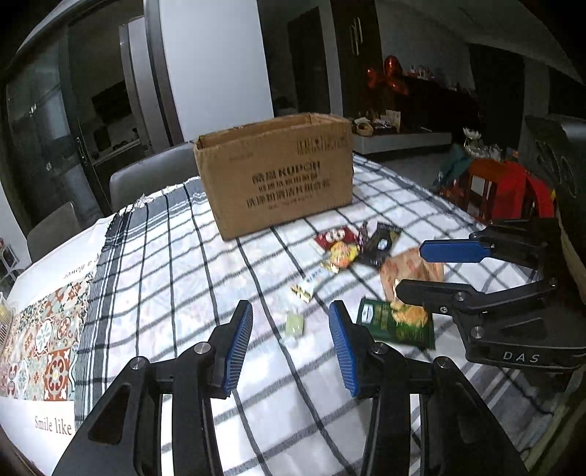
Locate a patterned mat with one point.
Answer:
[40, 341]

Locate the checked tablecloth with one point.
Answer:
(176, 278)

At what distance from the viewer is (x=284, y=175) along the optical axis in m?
0.31

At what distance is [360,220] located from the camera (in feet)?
1.17

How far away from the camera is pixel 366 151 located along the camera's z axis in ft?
7.07

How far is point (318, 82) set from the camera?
235.7cm

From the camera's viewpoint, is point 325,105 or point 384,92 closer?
point 384,92

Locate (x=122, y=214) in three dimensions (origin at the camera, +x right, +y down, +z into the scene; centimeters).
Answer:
(-49.7, -10.3, 52.3)

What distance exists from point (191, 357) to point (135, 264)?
14.25 inches

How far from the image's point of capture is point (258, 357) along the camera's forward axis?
204 mm

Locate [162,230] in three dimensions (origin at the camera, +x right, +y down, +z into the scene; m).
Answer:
(-0.268, -0.039, 0.415)

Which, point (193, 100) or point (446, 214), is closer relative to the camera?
point (446, 214)

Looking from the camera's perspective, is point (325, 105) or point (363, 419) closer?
point (363, 419)

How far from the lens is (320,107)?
2.57 meters

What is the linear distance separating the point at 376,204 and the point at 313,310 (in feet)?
0.81

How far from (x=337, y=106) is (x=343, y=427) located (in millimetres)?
2838

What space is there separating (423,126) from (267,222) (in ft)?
10.92

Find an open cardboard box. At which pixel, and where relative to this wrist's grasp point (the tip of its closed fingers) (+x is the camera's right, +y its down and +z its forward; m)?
[278,175], offset (-0.017, -0.140, 0.179)

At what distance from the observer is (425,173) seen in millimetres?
2127

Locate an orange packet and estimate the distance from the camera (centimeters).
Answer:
[411,269], 22.1 centimeters

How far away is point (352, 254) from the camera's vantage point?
0.904 feet

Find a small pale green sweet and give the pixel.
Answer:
[294,324]

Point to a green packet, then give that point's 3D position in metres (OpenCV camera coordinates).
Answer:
(397, 324), at (0.107, 0.075, 0.198)
